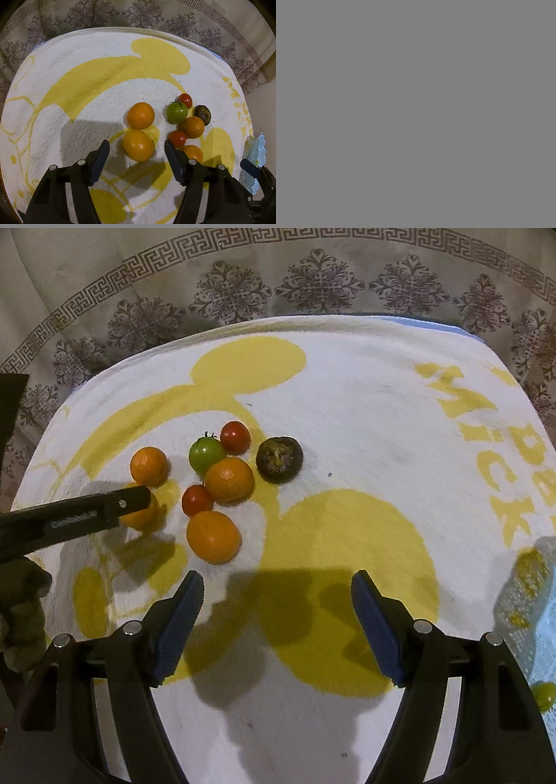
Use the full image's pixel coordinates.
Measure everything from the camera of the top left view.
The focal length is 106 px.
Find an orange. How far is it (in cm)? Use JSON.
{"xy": [140, 115], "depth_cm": 12.7}
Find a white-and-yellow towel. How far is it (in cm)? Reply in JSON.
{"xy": [86, 107], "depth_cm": 14.5}
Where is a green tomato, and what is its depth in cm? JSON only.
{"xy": [177, 112], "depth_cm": 14.8}
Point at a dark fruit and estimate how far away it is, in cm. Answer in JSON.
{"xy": [202, 114], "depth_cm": 16.4}
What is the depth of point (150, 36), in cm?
24.4
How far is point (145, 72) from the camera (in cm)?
18.8
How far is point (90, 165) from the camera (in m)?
0.070
